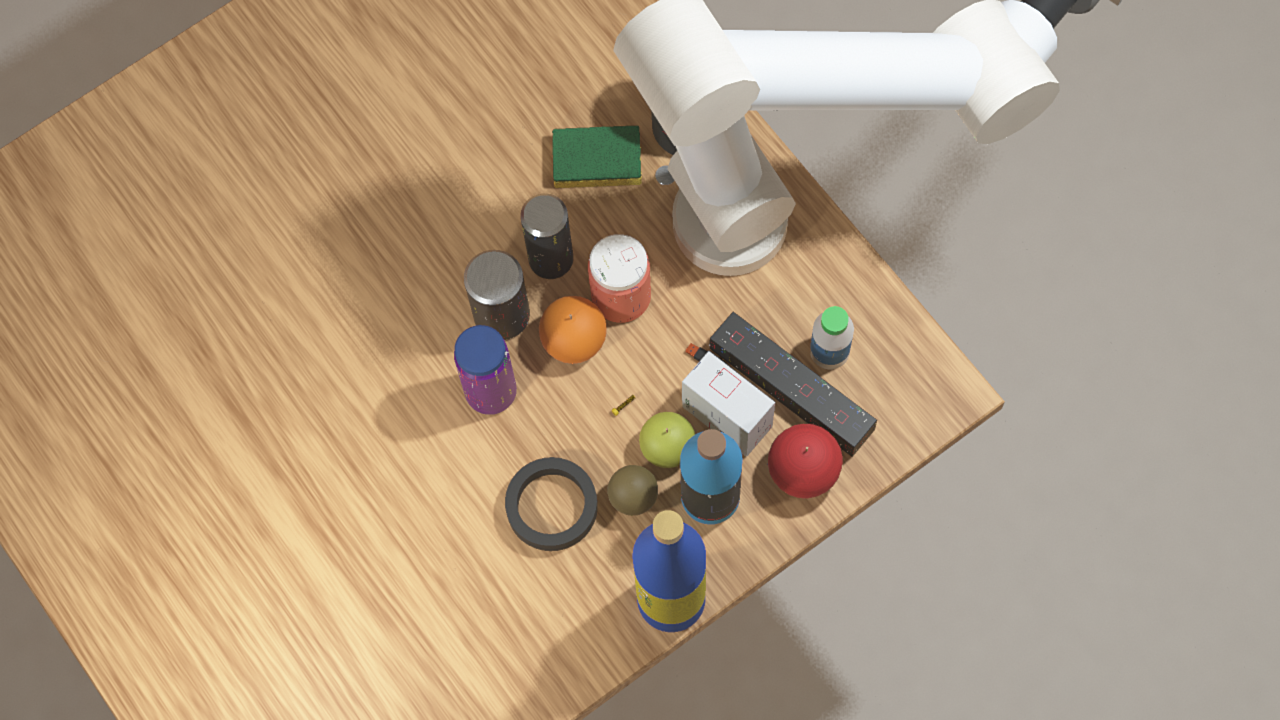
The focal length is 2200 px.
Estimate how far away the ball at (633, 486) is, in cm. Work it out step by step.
True span ~ 5.5 cm
Edge pixels: (633, 465), (633, 515)
Span in the image = 515 - 465 = 50 px
Depth = focal length * true span / span in the image = 2200 * 5.5 / 50 = 242.0 cm
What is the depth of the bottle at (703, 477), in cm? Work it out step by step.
True span ~ 6.3 cm
Edge pixels: (681, 477), (740, 477)
Span in the image = 740 - 681 = 59 px
Depth = focal length * true span / span in the image = 2200 * 6.3 / 59 = 234.9 cm
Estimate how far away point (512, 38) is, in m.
2.690
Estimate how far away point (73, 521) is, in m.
2.492
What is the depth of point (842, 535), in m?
3.400
